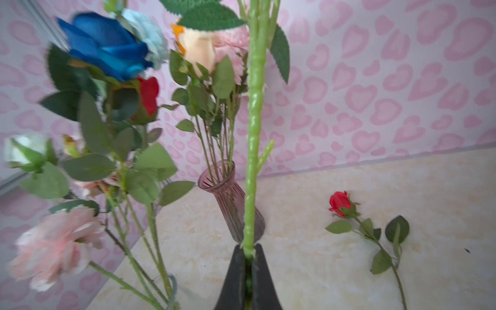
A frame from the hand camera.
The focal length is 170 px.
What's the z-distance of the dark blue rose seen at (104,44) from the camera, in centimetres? 14.7
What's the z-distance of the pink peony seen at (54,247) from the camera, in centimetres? 17.8
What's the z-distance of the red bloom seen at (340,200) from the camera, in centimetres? 41.8
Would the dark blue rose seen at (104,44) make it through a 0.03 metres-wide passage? no
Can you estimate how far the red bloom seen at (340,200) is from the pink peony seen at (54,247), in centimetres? 48.7
